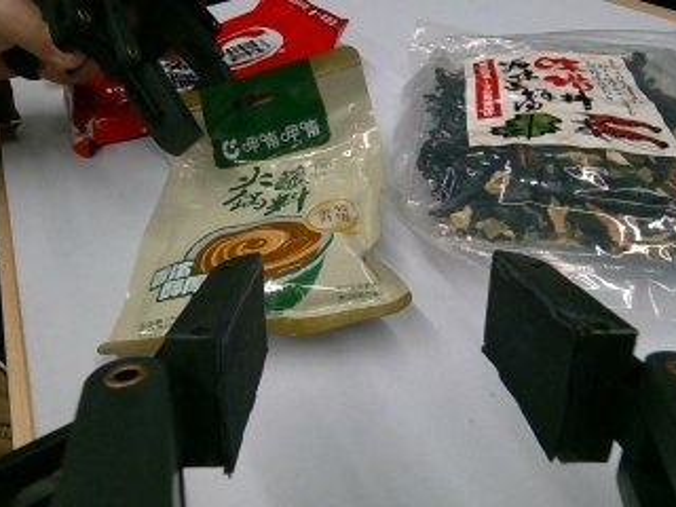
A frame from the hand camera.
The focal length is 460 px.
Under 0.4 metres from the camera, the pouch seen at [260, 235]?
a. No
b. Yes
b
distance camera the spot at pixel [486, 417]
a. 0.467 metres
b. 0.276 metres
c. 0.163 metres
c
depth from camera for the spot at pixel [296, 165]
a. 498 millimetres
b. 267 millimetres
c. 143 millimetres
b
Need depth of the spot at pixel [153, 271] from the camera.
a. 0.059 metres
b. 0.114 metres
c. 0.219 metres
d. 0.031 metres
c
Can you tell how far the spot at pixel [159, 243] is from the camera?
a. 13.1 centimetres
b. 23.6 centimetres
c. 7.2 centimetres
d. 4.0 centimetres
b
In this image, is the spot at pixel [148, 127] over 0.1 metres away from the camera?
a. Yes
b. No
a
